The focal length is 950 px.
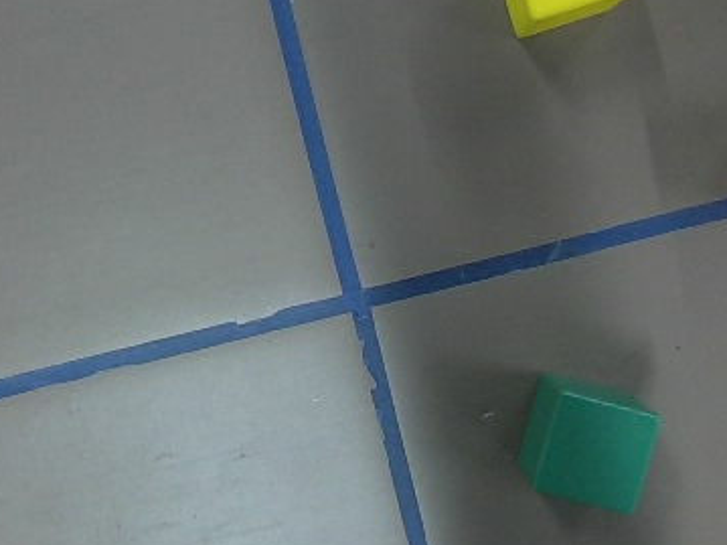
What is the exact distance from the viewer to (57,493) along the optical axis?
0.50m

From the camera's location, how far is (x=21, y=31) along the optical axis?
0.47 meters

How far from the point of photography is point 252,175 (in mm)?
475

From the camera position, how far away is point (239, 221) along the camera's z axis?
47.8cm

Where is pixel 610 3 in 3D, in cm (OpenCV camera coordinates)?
(11.3, -12.4, 43.8)

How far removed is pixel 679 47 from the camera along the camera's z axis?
1.523 feet

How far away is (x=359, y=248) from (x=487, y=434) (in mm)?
117

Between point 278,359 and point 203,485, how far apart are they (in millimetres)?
79

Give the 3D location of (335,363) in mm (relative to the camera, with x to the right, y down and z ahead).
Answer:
(-15, 47, 487)

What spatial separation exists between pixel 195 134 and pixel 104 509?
7.97 inches

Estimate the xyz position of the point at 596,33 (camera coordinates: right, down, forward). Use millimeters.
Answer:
(113, -116, 464)

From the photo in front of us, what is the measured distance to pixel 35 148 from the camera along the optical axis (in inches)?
18.64

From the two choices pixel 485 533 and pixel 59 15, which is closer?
pixel 59 15

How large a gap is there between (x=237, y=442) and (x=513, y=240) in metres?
0.18

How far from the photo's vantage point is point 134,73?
0.47 meters

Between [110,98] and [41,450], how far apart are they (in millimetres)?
186

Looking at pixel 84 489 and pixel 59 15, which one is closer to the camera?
pixel 59 15

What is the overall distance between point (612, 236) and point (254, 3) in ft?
0.69

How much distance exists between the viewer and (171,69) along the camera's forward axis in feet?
1.53

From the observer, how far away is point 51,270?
0.48 m
